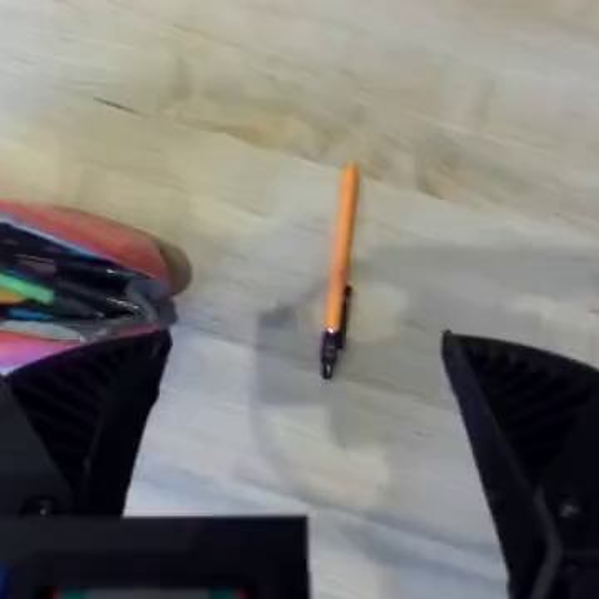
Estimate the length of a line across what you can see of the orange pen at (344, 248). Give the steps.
Actual size ≈ 14.6 cm
Edges: (329, 379), (354, 164)
Size in pixels = √((354 - 329)² + (379 - 164)²) = 216 px
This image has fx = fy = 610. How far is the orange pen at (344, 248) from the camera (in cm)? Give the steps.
Depth = focal length × actual size / size in pixels = 610 × 14.6 / 216 = 41.2 cm
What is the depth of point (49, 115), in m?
0.43
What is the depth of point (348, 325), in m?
0.42
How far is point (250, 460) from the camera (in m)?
0.42
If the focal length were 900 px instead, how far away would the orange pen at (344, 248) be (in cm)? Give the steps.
Depth = focal length × actual size / size in pixels = 900 × 14.6 / 216 = 60.8 cm
